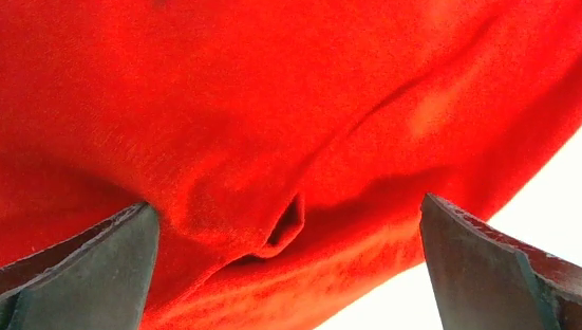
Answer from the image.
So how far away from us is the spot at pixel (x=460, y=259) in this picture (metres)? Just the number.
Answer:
0.114
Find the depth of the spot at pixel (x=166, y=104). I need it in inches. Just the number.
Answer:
5.2
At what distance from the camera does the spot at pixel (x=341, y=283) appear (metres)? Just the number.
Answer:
0.194
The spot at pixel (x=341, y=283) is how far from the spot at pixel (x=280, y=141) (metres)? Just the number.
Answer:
0.077
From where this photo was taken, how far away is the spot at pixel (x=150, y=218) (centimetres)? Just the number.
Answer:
13.8
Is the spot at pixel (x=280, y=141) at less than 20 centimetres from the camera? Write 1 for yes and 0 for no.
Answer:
1
